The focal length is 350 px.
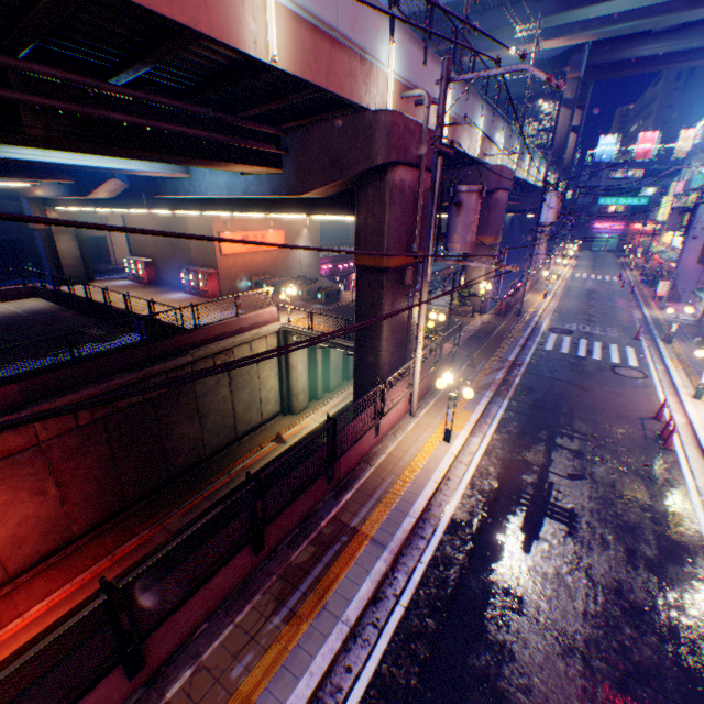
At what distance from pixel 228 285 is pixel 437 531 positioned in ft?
79.5

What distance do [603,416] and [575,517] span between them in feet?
19.5

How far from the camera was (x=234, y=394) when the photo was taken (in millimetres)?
19469

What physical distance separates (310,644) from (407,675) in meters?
1.60

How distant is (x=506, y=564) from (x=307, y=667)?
14.3 ft

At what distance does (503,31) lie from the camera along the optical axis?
34.4m

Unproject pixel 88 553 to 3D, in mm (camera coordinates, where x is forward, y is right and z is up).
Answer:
(13797, -10326, -7912)

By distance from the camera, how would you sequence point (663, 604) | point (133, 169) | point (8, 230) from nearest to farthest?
point (663, 604), point (133, 169), point (8, 230)

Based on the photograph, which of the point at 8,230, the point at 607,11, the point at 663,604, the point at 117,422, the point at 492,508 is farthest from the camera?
the point at 8,230

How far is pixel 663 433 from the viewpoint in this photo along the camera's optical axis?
11.5m

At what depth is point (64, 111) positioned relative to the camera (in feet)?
23.2

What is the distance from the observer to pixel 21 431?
11.9 m

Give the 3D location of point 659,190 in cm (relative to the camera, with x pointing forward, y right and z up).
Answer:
(6425, 5612, 2941)

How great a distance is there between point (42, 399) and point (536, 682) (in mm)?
15703

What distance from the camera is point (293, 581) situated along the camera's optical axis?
264 inches

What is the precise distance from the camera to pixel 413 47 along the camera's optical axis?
11477mm

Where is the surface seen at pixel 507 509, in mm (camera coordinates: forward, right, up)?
(8695, 3845, -3899)

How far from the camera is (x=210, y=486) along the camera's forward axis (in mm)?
17188

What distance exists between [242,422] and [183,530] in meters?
6.43

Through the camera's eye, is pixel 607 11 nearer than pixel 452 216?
No

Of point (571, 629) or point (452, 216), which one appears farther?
point (452, 216)

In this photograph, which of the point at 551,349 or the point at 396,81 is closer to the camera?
the point at 396,81

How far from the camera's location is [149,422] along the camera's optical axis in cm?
1564
